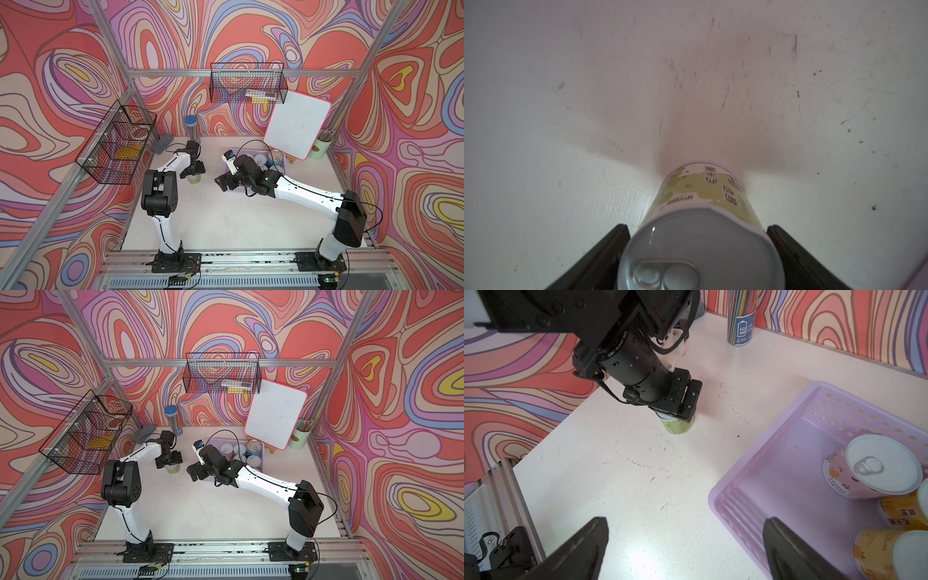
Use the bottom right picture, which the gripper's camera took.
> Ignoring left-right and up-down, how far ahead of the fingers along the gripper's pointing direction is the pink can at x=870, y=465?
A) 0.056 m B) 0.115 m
B
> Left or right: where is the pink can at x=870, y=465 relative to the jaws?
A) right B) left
A
